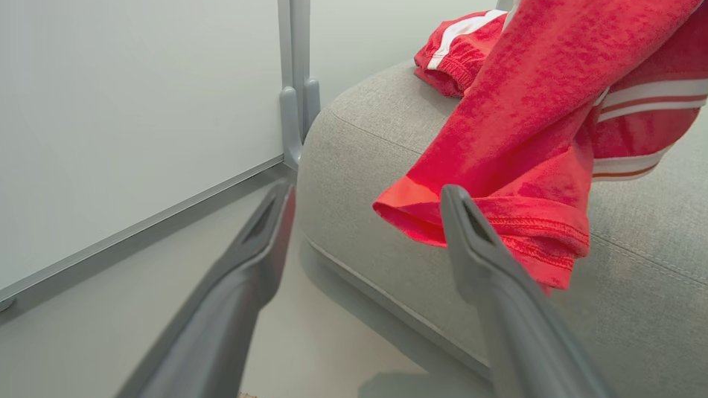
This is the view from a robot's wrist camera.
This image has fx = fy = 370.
Which of the surface at (116, 262) or the seat near (662, 239) is the shorter distance from the camera?
The seat near (662, 239).
So how far away from us is the surface at (39, 54) in this picture?
42.1 centimetres.
Can you tell how far the surface at (16, 196) is from the camera?
47.6 centimetres.
What's the depth to the surface at (292, 76)?
74.9 centimetres.
Seen from the camera, which is farther off, the surface at (348, 181) or the surface at (493, 318)?
The surface at (348, 181).
What distance is the surface at (74, 55) from the camera at?
44.8 centimetres.
how far is the surface at (74, 55) from the surface at (292, 76) in real life
38.9 centimetres.
